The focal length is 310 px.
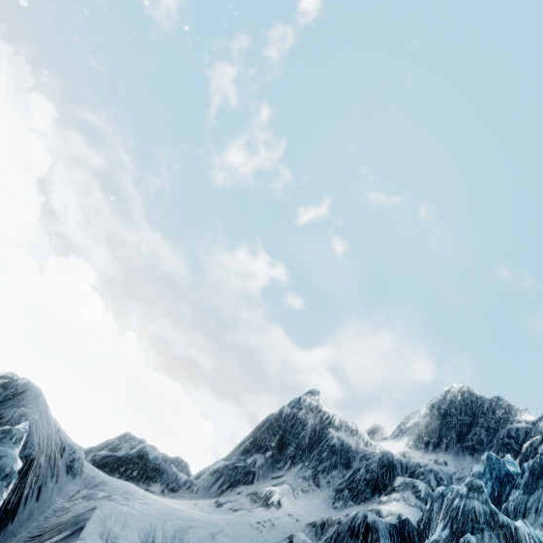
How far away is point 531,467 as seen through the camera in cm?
1146

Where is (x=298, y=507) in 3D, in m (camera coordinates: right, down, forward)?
(1.39, 12.10, 15.21)

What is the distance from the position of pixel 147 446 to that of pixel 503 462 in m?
18.3

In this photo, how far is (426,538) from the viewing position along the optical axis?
38.1ft

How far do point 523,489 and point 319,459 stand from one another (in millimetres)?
11953

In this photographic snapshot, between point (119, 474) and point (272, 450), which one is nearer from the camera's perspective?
point (119, 474)

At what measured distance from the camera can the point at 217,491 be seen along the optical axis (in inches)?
690

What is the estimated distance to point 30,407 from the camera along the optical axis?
319 inches

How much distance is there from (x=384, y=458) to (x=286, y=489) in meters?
6.55

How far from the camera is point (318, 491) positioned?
17.3 m

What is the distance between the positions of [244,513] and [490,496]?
1051 centimetres

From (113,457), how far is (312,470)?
11897mm

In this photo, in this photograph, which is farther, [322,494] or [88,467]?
[322,494]

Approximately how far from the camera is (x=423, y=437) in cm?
2462

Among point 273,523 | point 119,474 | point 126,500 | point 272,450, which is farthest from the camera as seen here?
point 272,450

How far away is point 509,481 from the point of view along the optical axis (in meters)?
12.2

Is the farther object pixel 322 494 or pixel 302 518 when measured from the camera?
pixel 322 494

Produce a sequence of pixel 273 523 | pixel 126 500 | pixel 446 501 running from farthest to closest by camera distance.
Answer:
1. pixel 273 523
2. pixel 446 501
3. pixel 126 500

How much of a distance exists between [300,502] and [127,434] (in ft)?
120

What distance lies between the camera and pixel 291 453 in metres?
20.7

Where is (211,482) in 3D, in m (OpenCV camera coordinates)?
(-3.62, 12.92, 18.26)

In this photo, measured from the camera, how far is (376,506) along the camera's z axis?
14532 millimetres

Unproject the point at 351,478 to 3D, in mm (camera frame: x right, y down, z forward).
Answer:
(4725, 12253, 17600)
